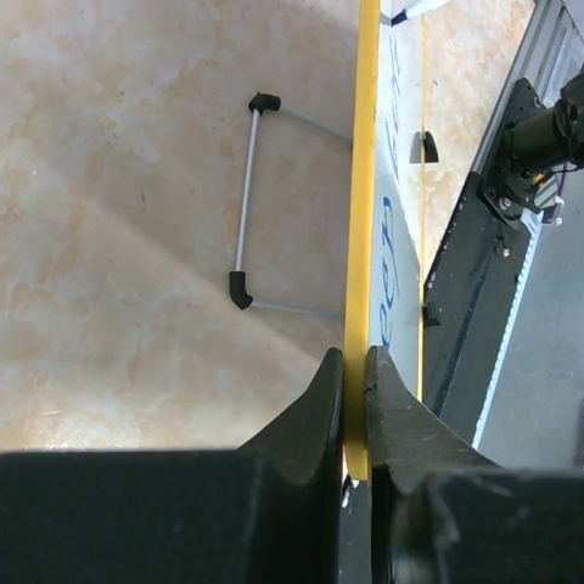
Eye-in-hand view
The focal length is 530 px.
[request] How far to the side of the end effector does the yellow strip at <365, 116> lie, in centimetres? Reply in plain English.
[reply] I need to move sideways to line up with the yellow strip at <365, 116>, and the move is 0.2cm right.
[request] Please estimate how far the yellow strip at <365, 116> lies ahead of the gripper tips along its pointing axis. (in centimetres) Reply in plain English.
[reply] The along-axis distance from the fingertips to the yellow strip at <365, 116> works out to 5.8cm.
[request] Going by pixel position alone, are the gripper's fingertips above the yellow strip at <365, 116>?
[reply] No.
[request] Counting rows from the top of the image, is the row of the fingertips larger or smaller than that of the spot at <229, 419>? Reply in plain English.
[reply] The row number is smaller for the fingertips.
